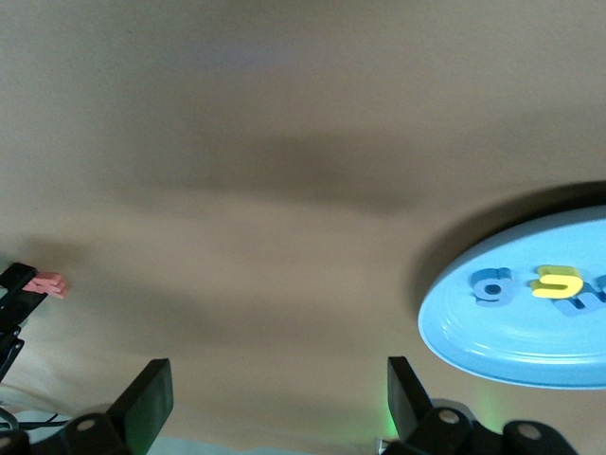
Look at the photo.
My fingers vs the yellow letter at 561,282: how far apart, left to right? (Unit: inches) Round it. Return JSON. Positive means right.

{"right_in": 6}

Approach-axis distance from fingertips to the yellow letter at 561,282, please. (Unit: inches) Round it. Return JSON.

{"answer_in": 2}

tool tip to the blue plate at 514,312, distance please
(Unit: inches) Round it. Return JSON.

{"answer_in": 7}

